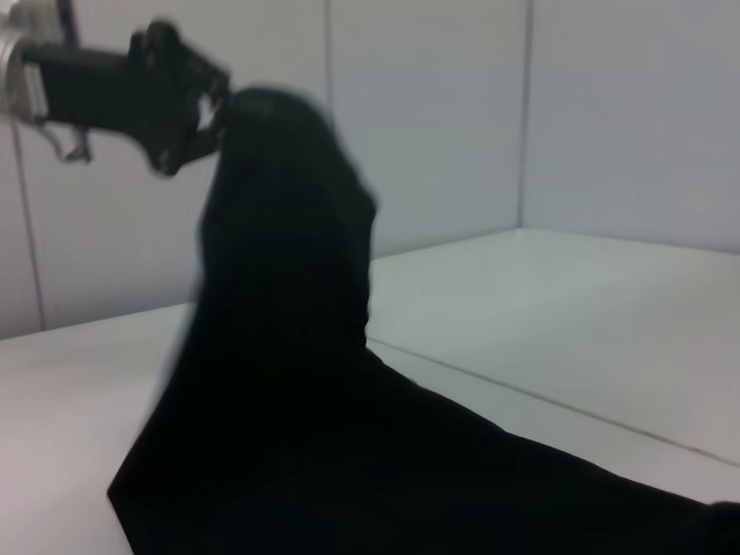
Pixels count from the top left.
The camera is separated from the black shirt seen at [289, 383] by 0.470 metres.
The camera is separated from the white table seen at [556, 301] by 0.788 metres.
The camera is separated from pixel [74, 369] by 0.613 metres.
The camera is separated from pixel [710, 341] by 0.646 metres.
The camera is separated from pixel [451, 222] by 1.103 metres.
